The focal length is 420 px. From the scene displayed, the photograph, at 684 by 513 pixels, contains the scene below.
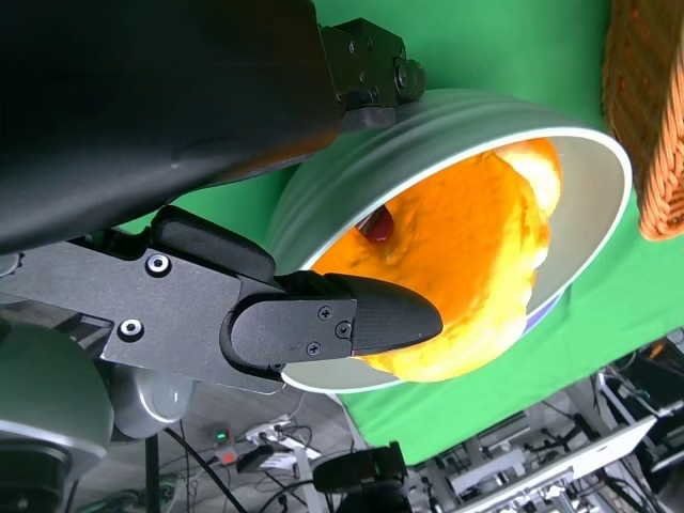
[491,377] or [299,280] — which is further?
[491,377]

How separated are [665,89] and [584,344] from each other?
518 mm

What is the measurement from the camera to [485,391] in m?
0.64

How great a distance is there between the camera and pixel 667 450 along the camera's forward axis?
107.30 inches

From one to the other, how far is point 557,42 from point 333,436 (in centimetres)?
253.8

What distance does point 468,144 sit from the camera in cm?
14.6

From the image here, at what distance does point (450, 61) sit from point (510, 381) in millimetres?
538

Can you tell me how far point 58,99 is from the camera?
0.06 m

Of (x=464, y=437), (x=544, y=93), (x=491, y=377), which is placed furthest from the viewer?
(x=464, y=437)

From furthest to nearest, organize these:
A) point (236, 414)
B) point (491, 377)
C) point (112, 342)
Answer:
1. point (236, 414)
2. point (491, 377)
3. point (112, 342)

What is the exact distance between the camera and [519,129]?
0.493ft

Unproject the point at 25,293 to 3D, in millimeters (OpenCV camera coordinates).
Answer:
(-66, 7, 84)

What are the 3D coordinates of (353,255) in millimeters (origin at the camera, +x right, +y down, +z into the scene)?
(2, -1, 203)

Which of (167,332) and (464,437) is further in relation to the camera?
(464,437)

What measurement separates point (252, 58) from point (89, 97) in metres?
0.03

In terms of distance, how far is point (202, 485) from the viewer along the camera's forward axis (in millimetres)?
2271

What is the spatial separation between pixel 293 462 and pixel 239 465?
0.39 metres

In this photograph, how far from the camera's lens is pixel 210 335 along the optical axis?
10.6 cm

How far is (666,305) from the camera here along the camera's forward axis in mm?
617

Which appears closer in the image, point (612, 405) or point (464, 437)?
point (464, 437)

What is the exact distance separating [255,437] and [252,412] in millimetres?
291

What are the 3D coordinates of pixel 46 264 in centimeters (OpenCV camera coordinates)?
(-6.1, 0.2, 8.4)

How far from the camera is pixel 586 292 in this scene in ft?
1.64
